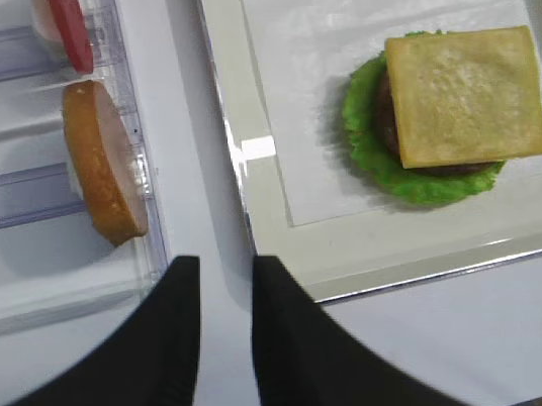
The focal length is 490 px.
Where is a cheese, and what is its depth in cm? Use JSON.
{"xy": [466, 89], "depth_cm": 30.7}
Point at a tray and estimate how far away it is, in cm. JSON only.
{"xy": [382, 247], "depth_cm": 34.2}
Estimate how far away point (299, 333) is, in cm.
8.1
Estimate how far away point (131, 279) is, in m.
0.334
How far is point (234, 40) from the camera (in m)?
0.353
